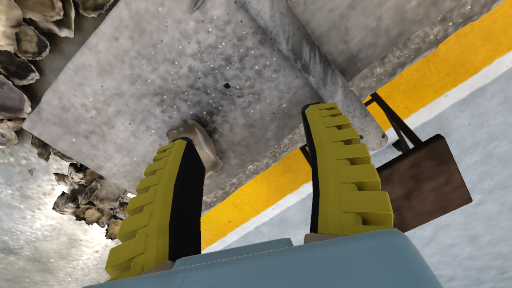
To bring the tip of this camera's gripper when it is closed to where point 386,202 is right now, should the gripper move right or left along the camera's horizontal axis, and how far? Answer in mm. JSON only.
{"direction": "right", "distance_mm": 40}

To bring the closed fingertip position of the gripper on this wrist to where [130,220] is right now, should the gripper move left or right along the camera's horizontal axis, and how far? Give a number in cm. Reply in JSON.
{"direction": "left", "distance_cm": 4.4}

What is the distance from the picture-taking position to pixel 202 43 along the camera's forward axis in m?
0.190

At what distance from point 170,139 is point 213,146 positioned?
0.044 metres

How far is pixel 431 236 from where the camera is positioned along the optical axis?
1105 mm

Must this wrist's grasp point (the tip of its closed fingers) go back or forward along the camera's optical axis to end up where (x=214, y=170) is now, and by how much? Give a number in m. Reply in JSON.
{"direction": "forward", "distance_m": 0.101}

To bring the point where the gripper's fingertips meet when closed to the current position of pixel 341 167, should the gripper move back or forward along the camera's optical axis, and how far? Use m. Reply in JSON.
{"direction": "back", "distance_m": 0.061}

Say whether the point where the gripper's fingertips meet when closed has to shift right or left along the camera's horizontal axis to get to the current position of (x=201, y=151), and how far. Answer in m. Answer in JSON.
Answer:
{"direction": "left", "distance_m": 0.054}

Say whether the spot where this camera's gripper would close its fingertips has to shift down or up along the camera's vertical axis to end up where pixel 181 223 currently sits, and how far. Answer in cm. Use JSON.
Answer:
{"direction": "down", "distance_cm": 3.1}

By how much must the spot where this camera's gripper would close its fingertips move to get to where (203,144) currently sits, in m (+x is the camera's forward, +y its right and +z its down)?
(0.095, -0.051, 0.000)

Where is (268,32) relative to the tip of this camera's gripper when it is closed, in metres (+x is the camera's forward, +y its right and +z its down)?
(0.032, 0.013, -0.085)

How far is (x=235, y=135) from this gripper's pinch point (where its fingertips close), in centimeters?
9.8

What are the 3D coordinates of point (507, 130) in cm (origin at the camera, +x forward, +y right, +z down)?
(80.2, 88.8, -4.8)

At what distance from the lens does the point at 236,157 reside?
251 mm

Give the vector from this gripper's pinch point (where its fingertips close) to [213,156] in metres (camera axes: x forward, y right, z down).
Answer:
(0.100, -0.041, 0.013)

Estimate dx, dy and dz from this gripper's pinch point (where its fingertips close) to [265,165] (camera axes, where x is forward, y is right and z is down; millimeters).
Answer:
(167, 17, 29)

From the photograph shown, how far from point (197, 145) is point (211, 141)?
0.068ft

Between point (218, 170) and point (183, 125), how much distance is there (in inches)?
2.34

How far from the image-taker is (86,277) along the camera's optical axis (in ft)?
1.413

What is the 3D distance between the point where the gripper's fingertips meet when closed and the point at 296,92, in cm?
9.8
